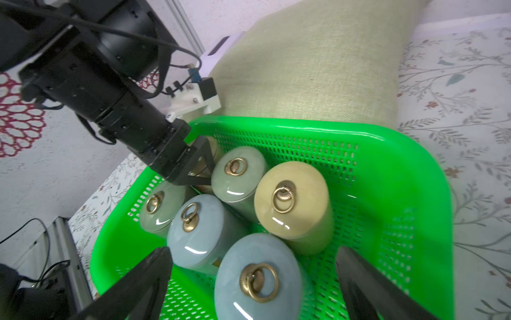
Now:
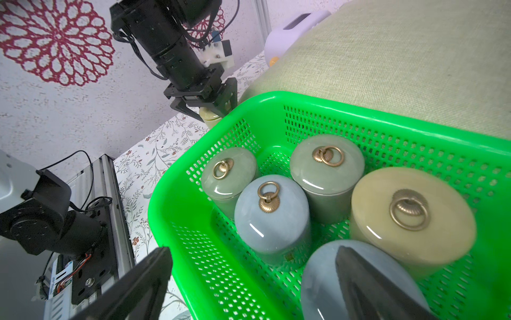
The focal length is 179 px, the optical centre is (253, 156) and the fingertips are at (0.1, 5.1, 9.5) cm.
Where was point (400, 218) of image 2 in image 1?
[278, 206]
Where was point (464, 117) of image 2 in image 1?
[324, 110]
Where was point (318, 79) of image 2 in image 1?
[228, 100]
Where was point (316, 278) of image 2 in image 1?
[224, 276]
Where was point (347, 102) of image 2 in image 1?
[252, 115]
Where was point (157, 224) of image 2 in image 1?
[99, 273]
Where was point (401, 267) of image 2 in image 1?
[283, 244]
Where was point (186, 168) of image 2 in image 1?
[128, 210]
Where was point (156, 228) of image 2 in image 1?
[98, 277]
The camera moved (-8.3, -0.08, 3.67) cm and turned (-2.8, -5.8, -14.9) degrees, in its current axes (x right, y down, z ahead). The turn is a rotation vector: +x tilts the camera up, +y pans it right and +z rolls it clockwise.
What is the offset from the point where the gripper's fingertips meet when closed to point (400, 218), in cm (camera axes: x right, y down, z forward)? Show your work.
Same point in image 1: (278, 206)
Lens distortion: small
With the camera's turn undone = (278, 206) rotated by (2.8, 5.8, 14.9) degrees = (283, 205)
Shift in x = 283 - 400 = -117 px
Pixels from centre = 283 - 253 = 30 px
Depth = (focal length * move right - pixels from centre * move ahead) / shift = (179 * (-8.3) - 30 * 3.67) / (-117) = (-1485.7 - 110.1) / (-117) = -1595.8 / (-117) = 13.6 cm
Right of the camera ~ 11.2 cm
Down from the camera ~ 4.5 cm
From the fingertips = (right, down, depth) - fingertips = (11.2, 4.5, 13.6) - (0.1, 5.1, 9.5) = (11.1, -0.6, 4.1) cm
Between the fingers? no
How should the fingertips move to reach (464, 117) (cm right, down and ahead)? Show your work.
Same point in image 1: (324, 110)
Lens distortion: small
With the camera's turn undone = (324, 110) rotated by (2.8, 5.8, 14.9) degrees = (358, 122)
Shift in x = 358 - 464 = -106 px
Pixels from centre = 358 - 253 = 105 px
Depth = (focal length * move right - pixels from centre * move ahead) / shift = (179 * (-8.3) - 105 * 3.67) / (-106) = (-1485.7 - 385.35) / (-106) = -1871.05 / (-106) = 17.7 cm
Right of the camera ~ 21.0 cm
Down from the camera ~ -3.6 cm
From the fingertips = (right, down, depth) - fingertips = (21.0, -3.6, 17.7) - (0.1, 5.1, 9.5) = (20.9, -8.7, 8.2) cm
Between the fingers? no
